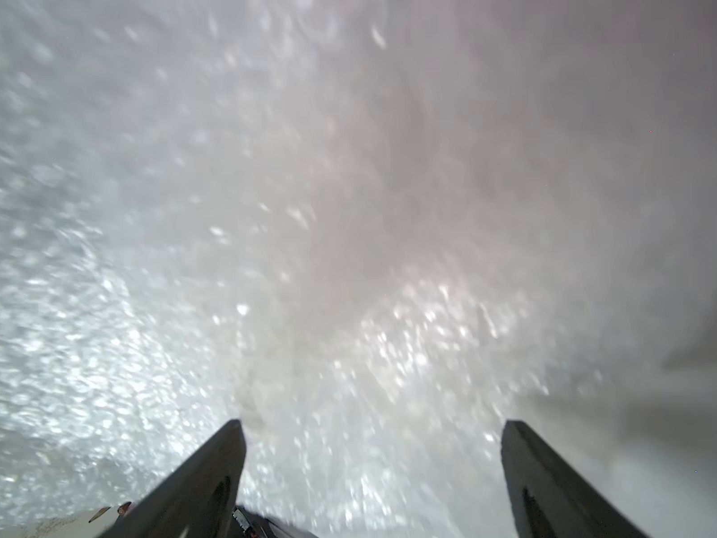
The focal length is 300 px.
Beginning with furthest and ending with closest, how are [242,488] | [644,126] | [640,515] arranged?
[242,488]
[640,515]
[644,126]

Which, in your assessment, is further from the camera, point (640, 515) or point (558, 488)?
point (640, 515)

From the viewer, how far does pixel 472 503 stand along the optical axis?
5.45 inches

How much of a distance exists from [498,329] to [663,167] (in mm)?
57

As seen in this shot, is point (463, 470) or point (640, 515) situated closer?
point (640, 515)

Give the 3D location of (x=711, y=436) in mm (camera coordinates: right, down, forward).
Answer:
(88, 39, 72)

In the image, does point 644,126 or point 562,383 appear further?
point 562,383

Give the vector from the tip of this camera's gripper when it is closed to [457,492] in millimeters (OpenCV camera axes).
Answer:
(43, 49, 47)

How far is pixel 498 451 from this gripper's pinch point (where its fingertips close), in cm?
5.8

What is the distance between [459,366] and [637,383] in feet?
0.168

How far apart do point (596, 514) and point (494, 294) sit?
5.3 centimetres

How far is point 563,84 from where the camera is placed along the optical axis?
0.219ft

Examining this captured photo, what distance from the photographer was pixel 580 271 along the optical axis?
0.257 feet

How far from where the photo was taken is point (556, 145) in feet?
0.235

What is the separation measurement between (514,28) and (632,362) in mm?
84

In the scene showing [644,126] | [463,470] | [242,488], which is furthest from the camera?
[242,488]

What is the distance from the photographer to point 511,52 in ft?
0.230

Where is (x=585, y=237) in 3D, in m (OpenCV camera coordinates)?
(0.058, -0.007, 0.075)

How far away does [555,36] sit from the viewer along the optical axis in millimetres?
65

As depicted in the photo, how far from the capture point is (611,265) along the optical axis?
7.3 cm

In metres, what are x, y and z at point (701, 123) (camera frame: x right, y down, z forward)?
(0.067, -0.026, 0.056)

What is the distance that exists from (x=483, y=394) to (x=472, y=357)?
0.051 ft

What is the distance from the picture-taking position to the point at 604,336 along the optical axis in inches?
3.14

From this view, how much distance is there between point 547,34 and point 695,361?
0.079 meters

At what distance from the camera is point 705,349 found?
0.067m

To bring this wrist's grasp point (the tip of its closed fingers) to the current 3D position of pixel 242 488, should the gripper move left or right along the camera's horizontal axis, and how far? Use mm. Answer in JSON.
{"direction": "left", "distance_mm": 75}

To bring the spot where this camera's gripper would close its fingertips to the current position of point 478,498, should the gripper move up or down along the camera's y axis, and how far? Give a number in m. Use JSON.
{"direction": "down", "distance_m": 0.046}
